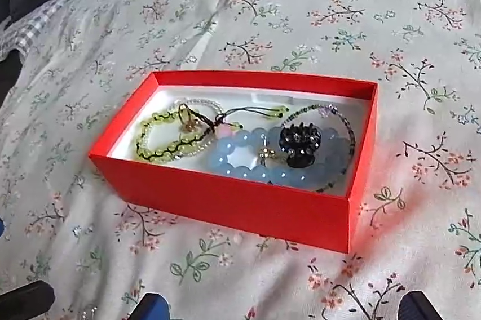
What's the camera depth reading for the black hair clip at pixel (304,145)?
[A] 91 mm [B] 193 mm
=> [B] 193 mm
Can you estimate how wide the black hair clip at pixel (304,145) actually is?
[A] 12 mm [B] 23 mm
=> [B] 23 mm
